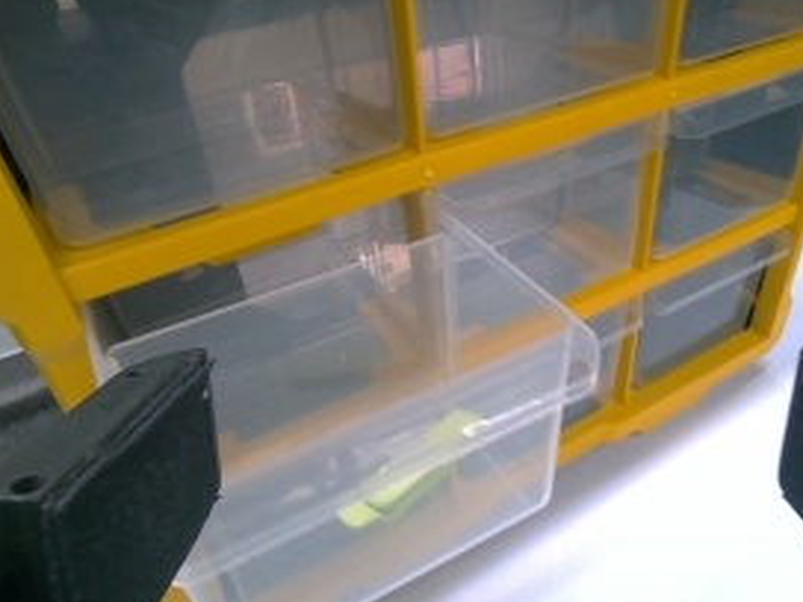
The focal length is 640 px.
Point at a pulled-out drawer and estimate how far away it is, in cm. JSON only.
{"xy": [394, 429], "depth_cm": 14.8}
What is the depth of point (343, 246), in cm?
22.8
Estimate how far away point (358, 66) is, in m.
0.202
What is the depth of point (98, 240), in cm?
18.7
